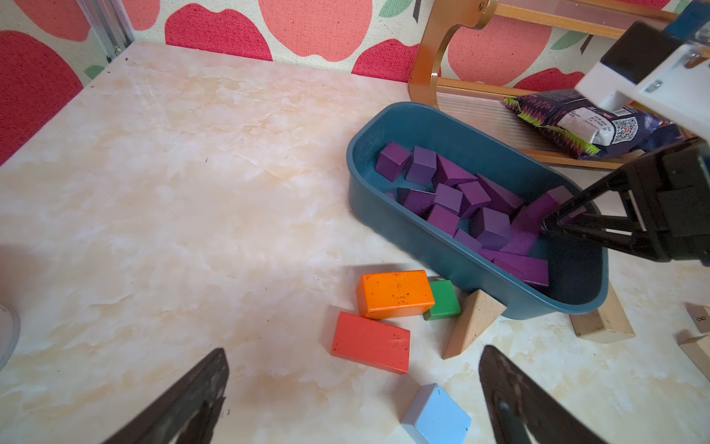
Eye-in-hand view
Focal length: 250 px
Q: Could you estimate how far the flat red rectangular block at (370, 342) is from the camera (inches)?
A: In this image, the depth of the flat red rectangular block at (370, 342) is roughly 7.6 inches.
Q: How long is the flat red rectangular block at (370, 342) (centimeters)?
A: The longest side of the flat red rectangular block at (370, 342) is approximately 6.0 centimeters.
